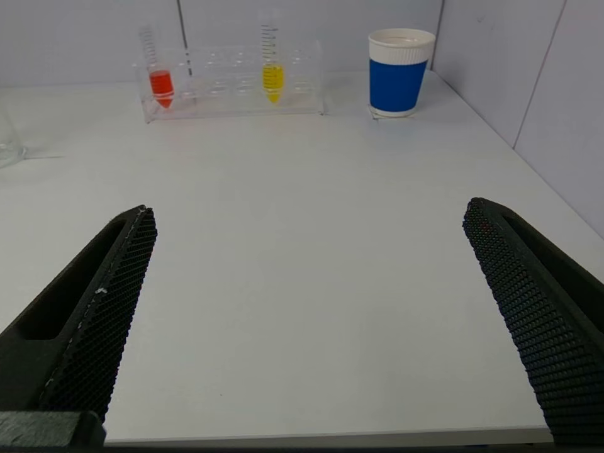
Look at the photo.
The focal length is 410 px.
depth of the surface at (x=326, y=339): 258 millimetres.
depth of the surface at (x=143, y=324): 266 millimetres.
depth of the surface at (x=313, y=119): 531 millimetres.
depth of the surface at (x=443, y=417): 217 millimetres.
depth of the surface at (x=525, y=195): 390 millimetres.
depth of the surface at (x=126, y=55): 645 millimetres.
